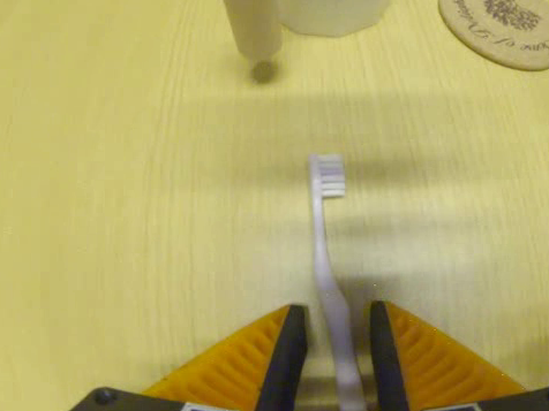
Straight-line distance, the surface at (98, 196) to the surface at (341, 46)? 170 mm.
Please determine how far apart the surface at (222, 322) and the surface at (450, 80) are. 187 mm.
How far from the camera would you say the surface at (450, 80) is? 172 mm.
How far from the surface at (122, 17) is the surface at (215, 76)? 111 mm.
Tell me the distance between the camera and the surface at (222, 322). 166 mm.
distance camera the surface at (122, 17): 221 mm.
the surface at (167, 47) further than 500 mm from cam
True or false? False.
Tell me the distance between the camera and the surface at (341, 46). 187 mm.
